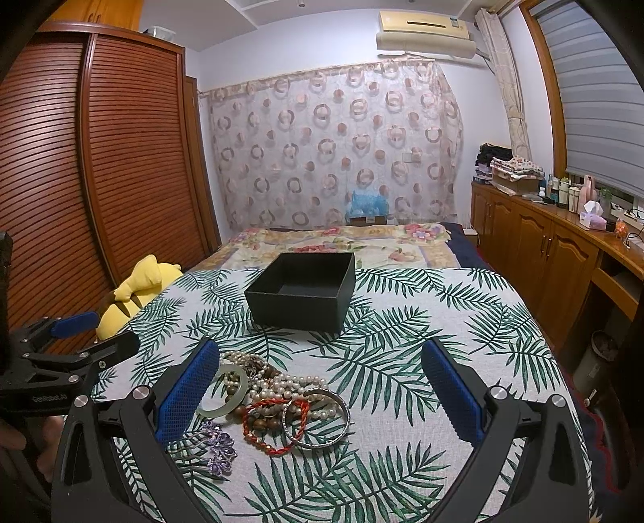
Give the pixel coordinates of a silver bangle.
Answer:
(316,419)

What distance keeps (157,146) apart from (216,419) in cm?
133.4

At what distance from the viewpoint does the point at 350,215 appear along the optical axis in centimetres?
208.1

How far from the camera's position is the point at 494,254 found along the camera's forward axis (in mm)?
1585

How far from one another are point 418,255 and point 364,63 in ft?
5.840

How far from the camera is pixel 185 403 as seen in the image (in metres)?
0.073

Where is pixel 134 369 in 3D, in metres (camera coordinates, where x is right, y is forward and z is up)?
(-0.275, 0.267, -0.145)

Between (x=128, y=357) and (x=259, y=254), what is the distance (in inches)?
50.68

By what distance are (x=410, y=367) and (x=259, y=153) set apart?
2290mm

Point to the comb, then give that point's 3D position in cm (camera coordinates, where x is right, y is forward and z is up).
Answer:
(219, 447), at (-9.6, 17.8, -16.7)

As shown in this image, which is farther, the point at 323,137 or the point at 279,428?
the point at 323,137

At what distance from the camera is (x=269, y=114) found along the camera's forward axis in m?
1.898

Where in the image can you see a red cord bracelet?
(274, 427)

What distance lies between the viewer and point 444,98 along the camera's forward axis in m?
1.567

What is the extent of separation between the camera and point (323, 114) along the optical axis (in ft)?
6.080

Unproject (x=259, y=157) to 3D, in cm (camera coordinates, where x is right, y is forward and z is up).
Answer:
(-57.5, 209.3, 106.6)

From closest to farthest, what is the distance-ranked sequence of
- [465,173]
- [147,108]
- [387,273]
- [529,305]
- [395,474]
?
[395,474]
[387,273]
[147,108]
[529,305]
[465,173]

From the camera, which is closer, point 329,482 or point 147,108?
point 329,482

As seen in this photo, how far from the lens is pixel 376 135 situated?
6.154ft

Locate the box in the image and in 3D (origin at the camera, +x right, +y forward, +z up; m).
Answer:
(302, 298), at (-0.022, 0.297, -0.032)

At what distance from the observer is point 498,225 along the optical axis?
1.480 metres
